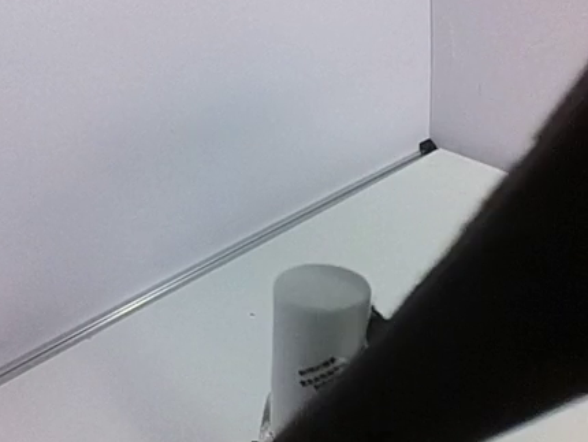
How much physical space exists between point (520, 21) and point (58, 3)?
24.12 inches

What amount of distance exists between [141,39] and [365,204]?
1.234ft

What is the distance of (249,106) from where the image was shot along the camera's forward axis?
1.888 ft

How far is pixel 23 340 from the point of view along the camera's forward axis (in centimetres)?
48.4

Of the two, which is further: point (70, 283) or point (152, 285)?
point (152, 285)

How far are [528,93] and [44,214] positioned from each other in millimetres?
682

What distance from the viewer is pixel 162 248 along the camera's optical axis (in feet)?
1.868

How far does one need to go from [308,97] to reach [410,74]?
22.5 centimetres

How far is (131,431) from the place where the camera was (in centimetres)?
37.7

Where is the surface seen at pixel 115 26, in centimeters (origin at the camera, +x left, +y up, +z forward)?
(18.8, 20.2, 43.5)

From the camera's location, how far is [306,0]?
56.5cm

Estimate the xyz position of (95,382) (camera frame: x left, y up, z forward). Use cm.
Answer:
(20.5, -16.4, 42.9)

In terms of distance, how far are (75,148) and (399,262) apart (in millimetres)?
389

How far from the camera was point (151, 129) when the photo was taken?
50.4 centimetres

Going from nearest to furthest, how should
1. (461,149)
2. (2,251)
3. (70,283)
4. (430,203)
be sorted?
(2,251), (70,283), (430,203), (461,149)

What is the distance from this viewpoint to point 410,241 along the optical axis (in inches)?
22.48

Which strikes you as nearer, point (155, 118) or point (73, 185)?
point (73, 185)

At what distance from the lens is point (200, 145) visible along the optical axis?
0.552 m

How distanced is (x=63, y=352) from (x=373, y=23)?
2.001ft

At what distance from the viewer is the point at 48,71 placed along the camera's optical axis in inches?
16.15

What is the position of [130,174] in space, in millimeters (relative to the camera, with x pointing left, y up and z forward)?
(186, 53, 508)

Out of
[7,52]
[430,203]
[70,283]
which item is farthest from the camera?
[430,203]

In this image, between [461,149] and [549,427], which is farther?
[461,149]
